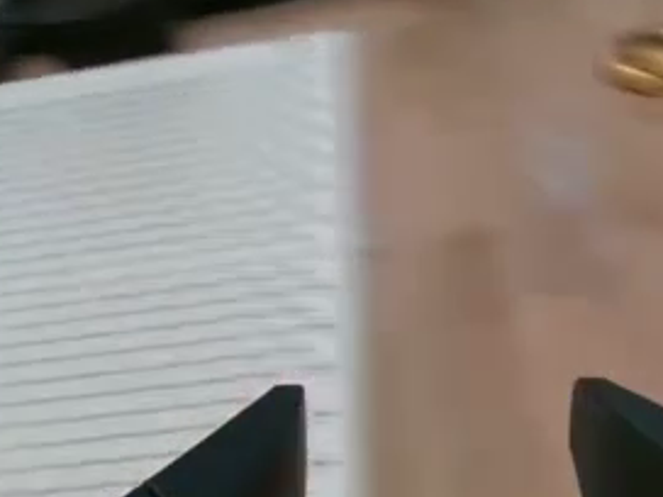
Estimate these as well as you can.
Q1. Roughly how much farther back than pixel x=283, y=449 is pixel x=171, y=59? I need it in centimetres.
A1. 28.4 centimeters

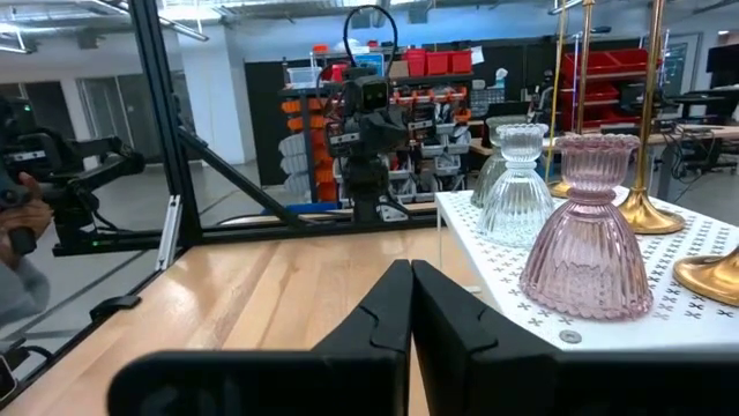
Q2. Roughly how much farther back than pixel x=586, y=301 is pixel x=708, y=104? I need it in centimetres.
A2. 363.6 centimeters

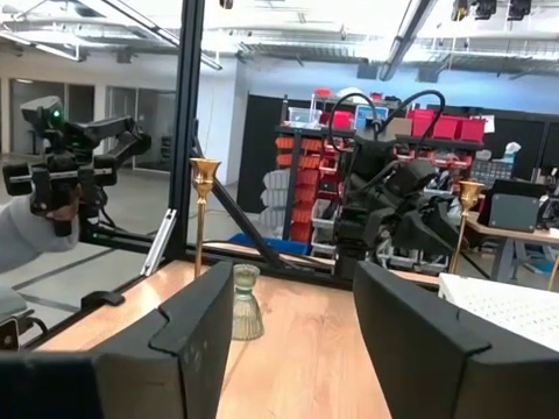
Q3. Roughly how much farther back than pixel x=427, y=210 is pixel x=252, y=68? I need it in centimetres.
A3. 435.5 centimeters

